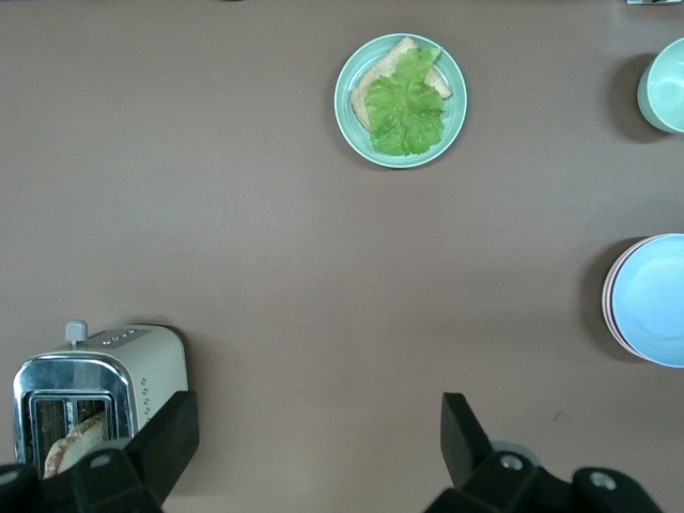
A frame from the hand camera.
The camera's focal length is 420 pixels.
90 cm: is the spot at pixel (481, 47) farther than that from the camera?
no
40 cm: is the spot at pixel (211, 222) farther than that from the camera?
yes
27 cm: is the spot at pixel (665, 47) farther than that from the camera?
yes
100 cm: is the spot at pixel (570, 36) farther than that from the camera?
no
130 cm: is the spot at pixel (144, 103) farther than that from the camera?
no
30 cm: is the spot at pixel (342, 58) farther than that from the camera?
yes
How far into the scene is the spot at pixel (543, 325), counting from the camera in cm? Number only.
65.7
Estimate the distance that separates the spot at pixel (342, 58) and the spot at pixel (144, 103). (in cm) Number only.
32.1
